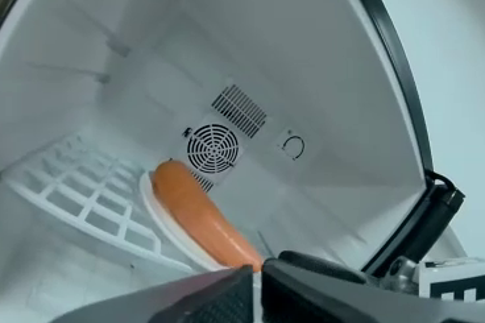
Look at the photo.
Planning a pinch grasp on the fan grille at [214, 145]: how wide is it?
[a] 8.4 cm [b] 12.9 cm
a
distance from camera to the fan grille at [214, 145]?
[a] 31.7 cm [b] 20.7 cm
a
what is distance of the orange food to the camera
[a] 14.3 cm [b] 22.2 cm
b
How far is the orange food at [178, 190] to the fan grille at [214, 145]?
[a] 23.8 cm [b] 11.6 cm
b
